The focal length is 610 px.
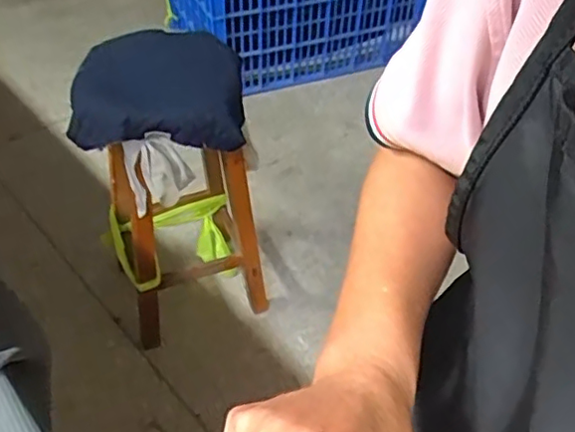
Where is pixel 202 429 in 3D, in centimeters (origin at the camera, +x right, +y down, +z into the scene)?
(-17.8, 44.6, 127.3)

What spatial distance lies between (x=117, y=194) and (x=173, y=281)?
22.9 centimetres

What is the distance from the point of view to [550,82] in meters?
0.222

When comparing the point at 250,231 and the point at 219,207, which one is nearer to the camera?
the point at 250,231

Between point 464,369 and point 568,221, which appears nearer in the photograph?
point 568,221

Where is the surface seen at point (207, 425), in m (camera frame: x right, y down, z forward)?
(-0.169, 0.442, 1.284)

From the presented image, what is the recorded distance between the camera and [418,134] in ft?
1.173

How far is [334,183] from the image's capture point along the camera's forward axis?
1852mm

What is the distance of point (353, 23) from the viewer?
78.98 inches

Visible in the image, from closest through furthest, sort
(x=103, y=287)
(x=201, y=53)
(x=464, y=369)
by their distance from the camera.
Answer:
(x=464, y=369) → (x=201, y=53) → (x=103, y=287)

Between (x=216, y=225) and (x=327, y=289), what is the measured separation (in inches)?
12.89

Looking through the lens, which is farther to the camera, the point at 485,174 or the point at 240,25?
the point at 240,25

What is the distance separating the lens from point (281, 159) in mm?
1819

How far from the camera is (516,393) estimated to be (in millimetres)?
236

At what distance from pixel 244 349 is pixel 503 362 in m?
1.170

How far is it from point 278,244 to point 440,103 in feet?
4.053

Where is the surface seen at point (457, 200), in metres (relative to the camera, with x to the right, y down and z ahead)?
(0.078, -0.007, 0.281)

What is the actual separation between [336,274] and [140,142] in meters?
0.772

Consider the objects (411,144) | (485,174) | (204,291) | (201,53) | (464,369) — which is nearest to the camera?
(485,174)

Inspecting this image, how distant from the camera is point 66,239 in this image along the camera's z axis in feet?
5.731

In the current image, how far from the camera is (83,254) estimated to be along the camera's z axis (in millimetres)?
1721

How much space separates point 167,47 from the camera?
1.063 metres
